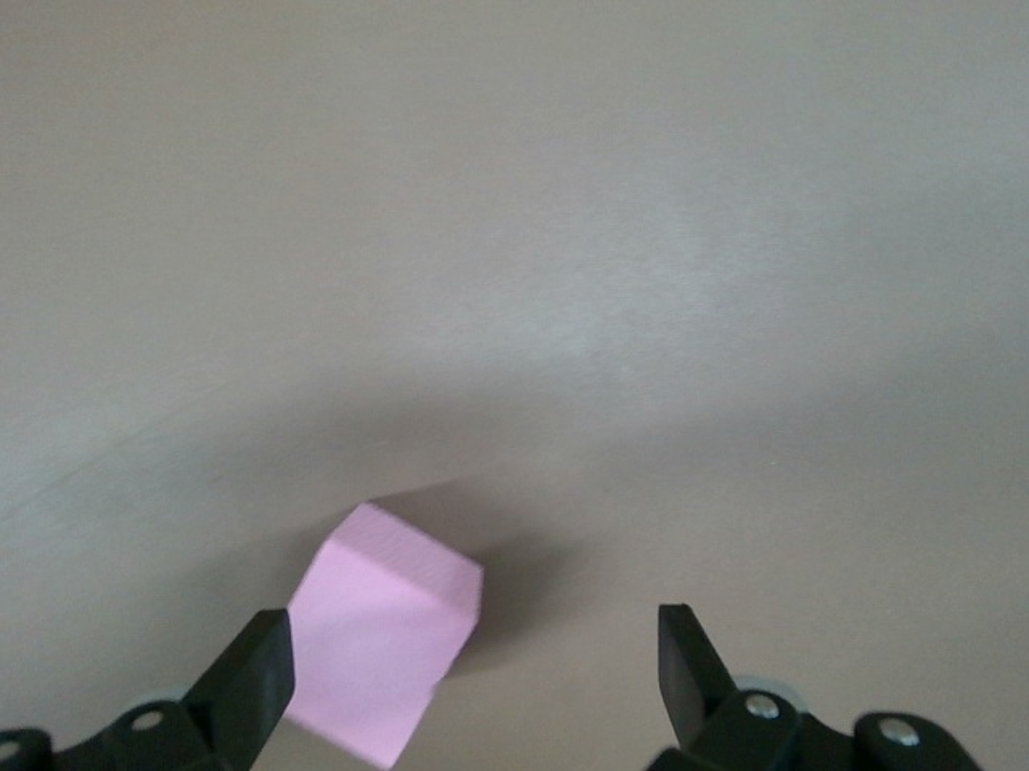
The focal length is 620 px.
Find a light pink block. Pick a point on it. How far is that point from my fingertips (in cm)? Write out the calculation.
Where the fingertips would meet: at (477, 614), depth ≈ 16.4 cm
Light pink block: at (383, 606), depth ≈ 21.7 cm
Forward = object depth - fingertip depth = 21.7 - 16.4 = 5.3 cm
Right of the fingertips ≈ -3.6 cm
Down from the fingertips ≈ 1.7 cm
Distance = sqrt(forward^2 + right^2 + down^2) = sqrt(5.3^2 + (-3.6)^2 + 1.7^2) = 6.6 cm
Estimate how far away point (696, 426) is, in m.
0.276
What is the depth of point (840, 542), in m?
0.280
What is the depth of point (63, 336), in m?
0.265
